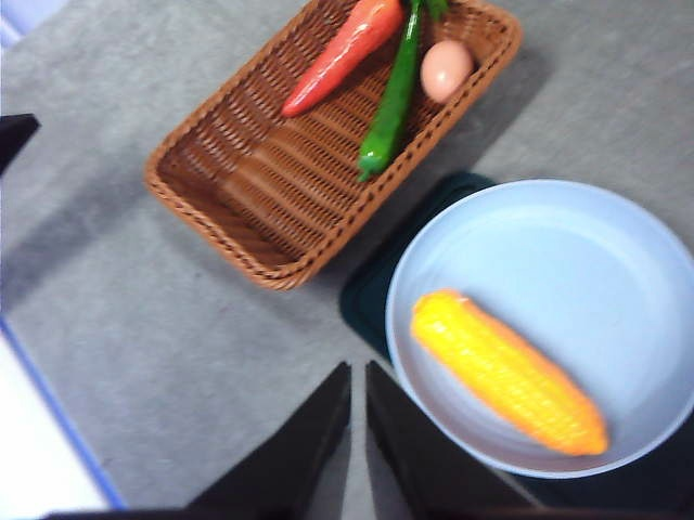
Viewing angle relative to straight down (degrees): 29
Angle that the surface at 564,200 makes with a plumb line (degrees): 38
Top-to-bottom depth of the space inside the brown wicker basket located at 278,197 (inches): 2.0
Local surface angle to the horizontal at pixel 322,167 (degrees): 2
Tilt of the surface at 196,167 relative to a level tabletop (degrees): 66
